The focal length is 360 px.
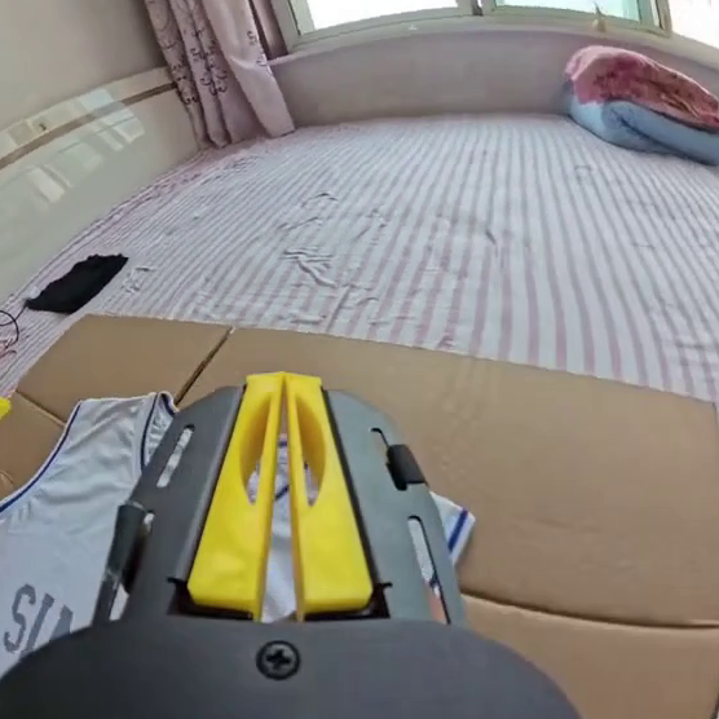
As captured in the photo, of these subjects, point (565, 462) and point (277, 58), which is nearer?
point (565, 462)

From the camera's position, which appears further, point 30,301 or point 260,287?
point 30,301

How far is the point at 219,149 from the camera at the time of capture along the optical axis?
203.1cm

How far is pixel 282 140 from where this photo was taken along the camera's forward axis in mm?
1897

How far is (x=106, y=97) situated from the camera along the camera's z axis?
4.575 feet

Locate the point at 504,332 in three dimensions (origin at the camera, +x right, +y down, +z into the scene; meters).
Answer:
(0.243, -0.045, 0.590)

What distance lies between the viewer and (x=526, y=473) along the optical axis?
389 millimetres

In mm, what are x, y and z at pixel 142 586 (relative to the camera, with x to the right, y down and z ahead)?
(-37, 42, 49)

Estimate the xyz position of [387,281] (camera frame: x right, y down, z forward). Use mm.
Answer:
(61, -162, 752)

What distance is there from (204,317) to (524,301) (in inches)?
26.02

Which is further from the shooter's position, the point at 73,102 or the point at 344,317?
the point at 73,102

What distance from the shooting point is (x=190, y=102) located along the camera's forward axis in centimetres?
187.8

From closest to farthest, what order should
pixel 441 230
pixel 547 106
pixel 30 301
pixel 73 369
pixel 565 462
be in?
pixel 565 462 < pixel 73 369 < pixel 441 230 < pixel 30 301 < pixel 547 106

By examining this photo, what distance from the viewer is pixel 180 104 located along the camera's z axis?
6.107ft

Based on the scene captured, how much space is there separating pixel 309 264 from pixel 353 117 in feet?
5.548

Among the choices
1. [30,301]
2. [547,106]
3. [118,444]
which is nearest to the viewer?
[118,444]

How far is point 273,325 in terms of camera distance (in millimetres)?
705

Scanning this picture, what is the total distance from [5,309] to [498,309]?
1.733m

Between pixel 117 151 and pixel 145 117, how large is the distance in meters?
0.339

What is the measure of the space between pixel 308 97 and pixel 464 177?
1483 mm

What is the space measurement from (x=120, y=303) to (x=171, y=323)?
0.346 m

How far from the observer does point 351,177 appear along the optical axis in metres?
1.232

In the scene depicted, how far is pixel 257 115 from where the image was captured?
194.2 centimetres
